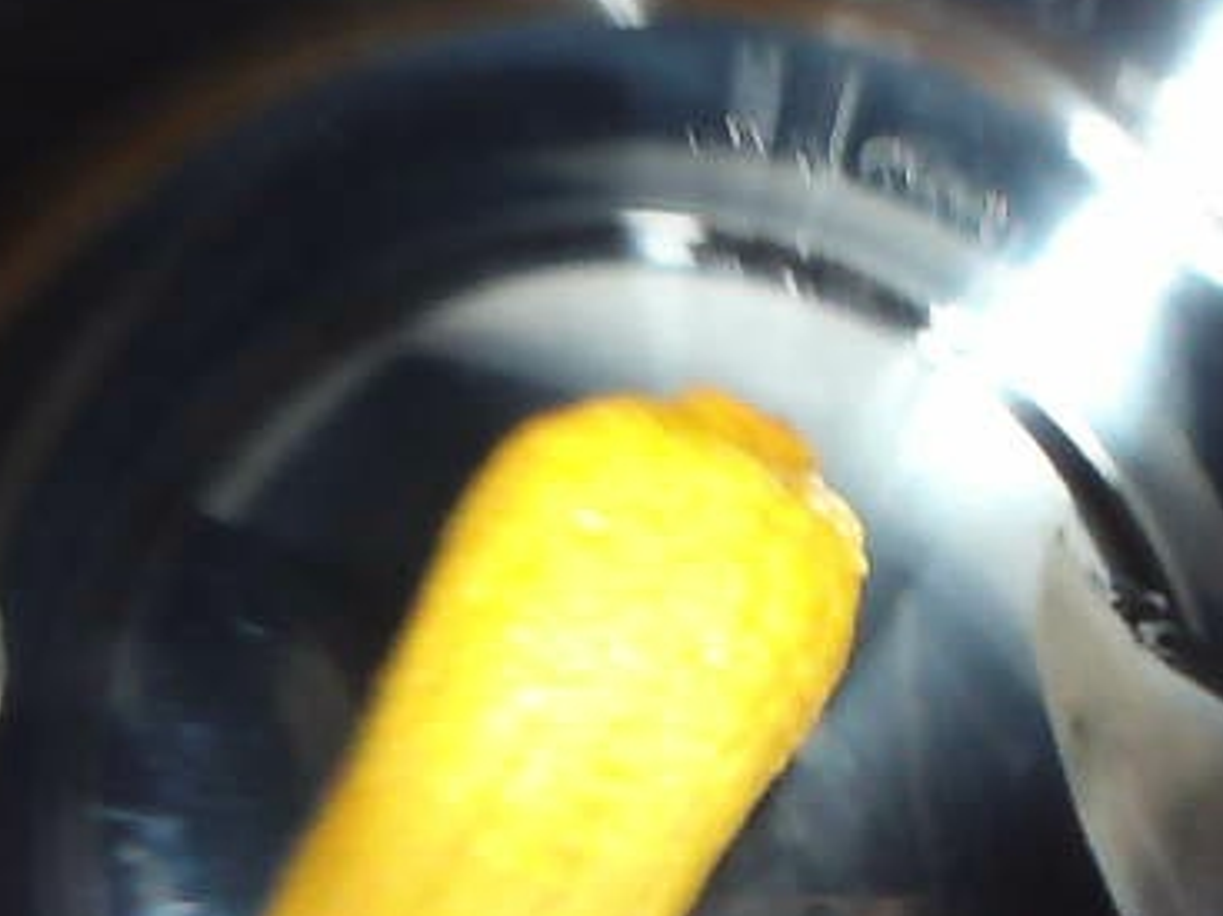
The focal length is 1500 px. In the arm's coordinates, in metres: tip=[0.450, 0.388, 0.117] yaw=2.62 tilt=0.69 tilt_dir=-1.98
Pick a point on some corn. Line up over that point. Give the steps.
Corn: pixel (571, 724)
Spot straight below the gripper: (535, 618)
Offset right in the picture ≈ 0.003 m
Offset up in the picture ≈ -0.010 m
Picture right, in the arm's axes = (cos(yaw), sin(yaw)) = (cos(2.62), sin(2.62)) = (-0.867, 0.498)
Picture up, in the arm's axes = (-sin(yaw), cos(yaw)) = (-0.498, -0.867)
Move = offset right × picture right + offset up × picture up = 0.003 × (-0.867, 0.498) + (-0.010) × (-0.498, -0.867) = (0.002, 0.010) m
Target = tip + move = (0.450, 0.388) + (0.002, 0.010) = (0.452, 0.398) m
Length of the move = √(0.002² + 0.010²) = 0.010 m
Lined up to begin with (within 0.02 m)? 0.010 < 0.02, so yes
